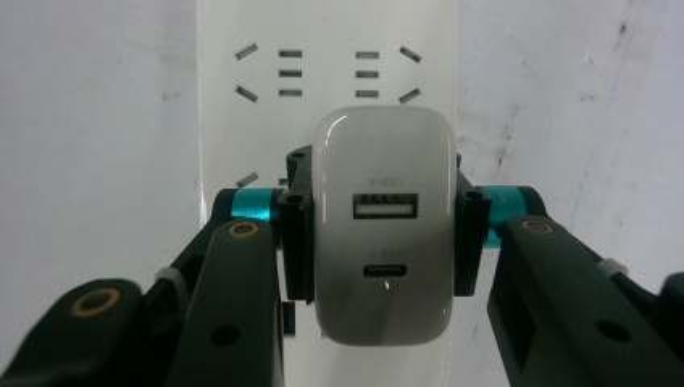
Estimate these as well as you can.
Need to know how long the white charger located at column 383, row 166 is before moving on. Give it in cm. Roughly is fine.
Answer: approx. 6 cm
